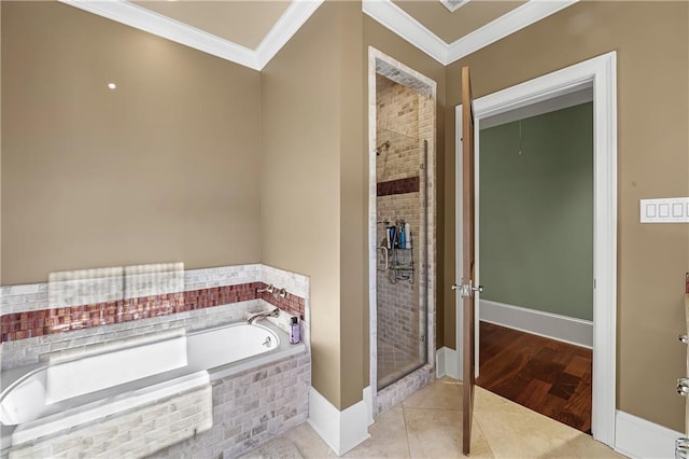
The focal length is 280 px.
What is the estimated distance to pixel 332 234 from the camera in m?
1.76

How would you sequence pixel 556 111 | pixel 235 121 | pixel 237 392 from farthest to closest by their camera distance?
1. pixel 556 111
2. pixel 235 121
3. pixel 237 392

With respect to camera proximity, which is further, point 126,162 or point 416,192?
point 416,192

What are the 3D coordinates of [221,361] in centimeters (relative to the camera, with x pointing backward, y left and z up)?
(-231, 100, -107)

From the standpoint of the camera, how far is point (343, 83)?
1708mm

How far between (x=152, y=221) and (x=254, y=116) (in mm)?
1245

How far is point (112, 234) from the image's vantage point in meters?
2.01

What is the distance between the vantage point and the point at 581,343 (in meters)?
3.04

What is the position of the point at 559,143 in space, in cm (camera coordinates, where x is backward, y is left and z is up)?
(-323, -245, 97)

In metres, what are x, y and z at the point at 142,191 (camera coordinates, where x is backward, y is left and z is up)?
(-2.12, 1.51, 0.28)

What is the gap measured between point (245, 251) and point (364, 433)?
1691mm

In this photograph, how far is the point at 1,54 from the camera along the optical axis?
65.9 inches

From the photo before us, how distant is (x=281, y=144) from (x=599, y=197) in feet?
7.20

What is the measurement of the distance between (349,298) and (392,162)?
1.49 metres

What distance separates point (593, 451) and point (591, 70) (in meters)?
2.27

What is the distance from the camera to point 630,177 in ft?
5.31

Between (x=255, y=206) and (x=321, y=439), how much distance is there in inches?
74.0

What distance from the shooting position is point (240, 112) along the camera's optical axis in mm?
2533

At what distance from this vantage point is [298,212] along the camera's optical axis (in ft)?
6.87

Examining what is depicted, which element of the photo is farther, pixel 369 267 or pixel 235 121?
pixel 235 121

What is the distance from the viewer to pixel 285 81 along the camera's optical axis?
7.35 ft

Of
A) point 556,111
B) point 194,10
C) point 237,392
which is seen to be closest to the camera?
point 237,392

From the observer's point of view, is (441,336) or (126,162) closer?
(126,162)
